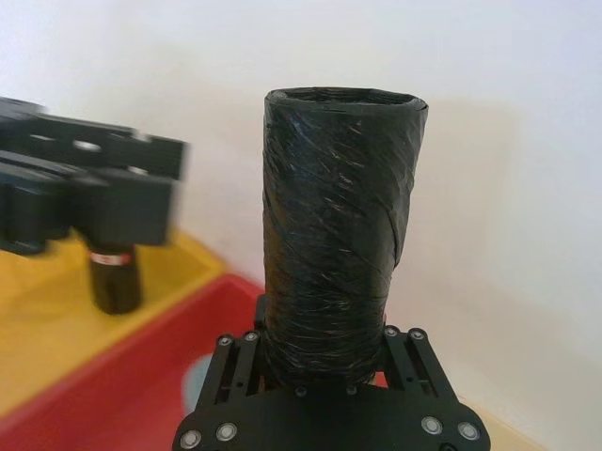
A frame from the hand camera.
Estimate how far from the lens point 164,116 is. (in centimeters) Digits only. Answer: 34.4
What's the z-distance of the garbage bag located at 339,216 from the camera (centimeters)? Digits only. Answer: 10.0
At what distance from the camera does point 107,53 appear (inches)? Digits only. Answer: 14.0
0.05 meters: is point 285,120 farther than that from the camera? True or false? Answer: True
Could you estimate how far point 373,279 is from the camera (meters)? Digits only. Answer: 0.113
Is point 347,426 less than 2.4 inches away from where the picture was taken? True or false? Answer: False
